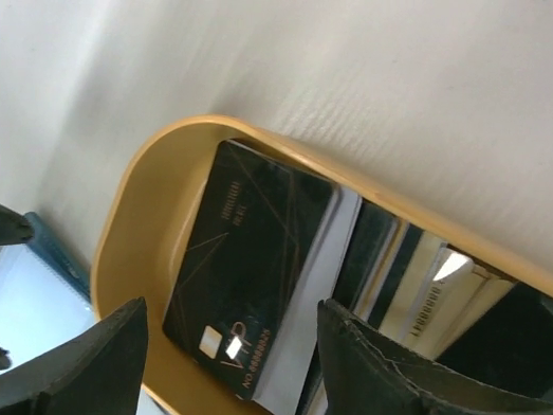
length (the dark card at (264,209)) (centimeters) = 8
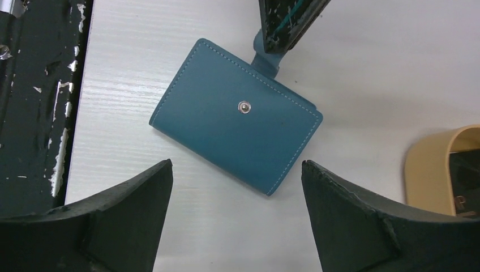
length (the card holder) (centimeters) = 11
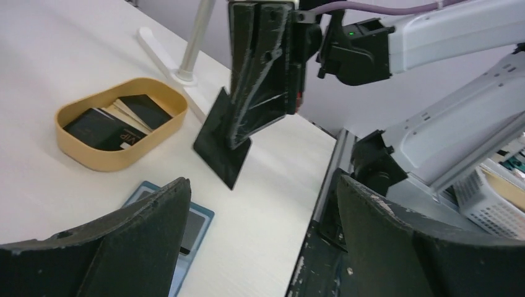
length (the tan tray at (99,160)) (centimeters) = 19
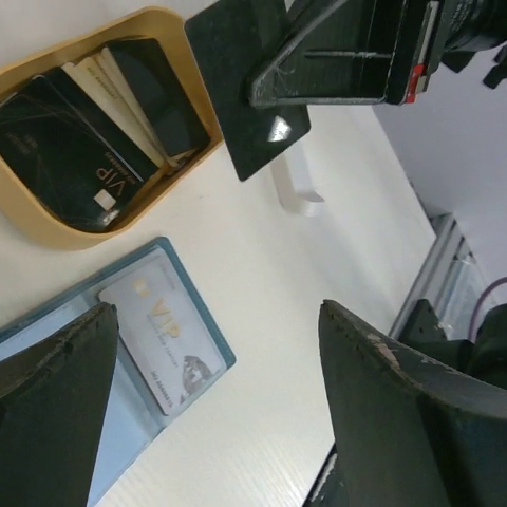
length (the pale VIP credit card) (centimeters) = 9
